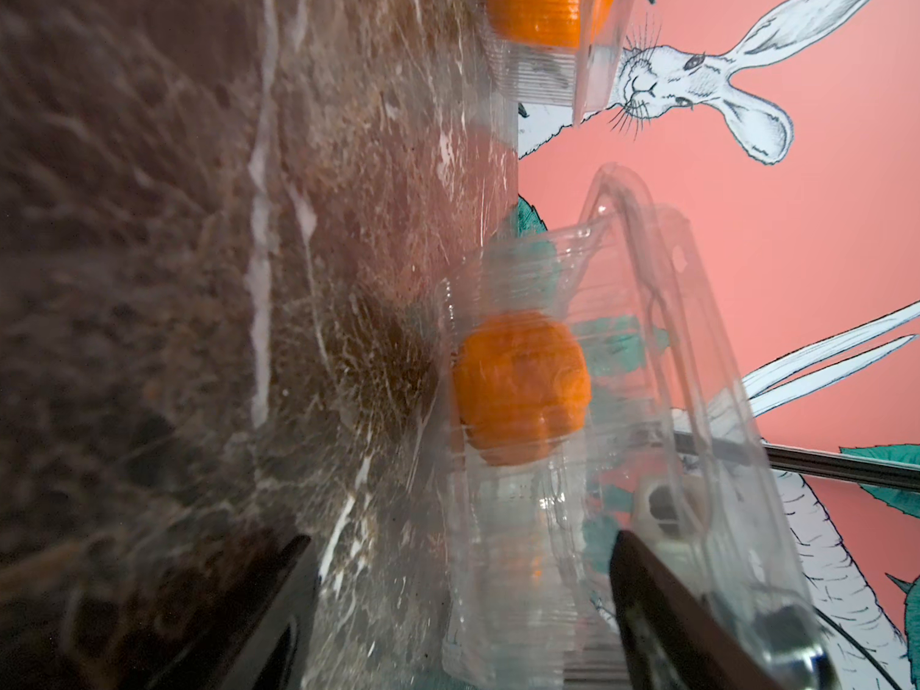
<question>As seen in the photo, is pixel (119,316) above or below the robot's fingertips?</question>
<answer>above</answer>
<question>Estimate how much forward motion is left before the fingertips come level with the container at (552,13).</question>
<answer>roughly 18.9 cm</answer>
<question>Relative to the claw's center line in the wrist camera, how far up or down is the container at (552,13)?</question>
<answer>up by 12.4 cm</answer>
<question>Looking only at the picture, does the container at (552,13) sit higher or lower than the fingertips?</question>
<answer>higher</answer>
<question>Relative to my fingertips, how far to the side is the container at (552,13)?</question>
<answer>right by 4.8 cm</answer>
